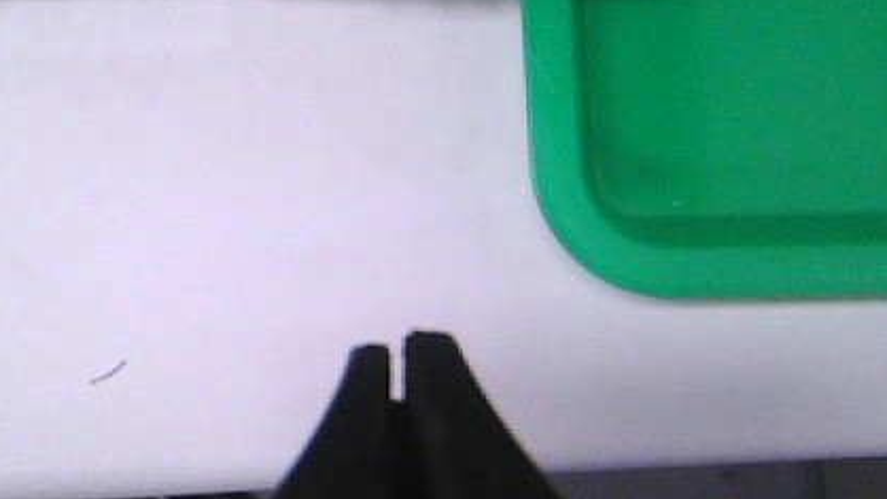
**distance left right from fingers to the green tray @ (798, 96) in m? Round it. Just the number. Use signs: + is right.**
+0.12

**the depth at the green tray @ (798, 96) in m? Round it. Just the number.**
0.31

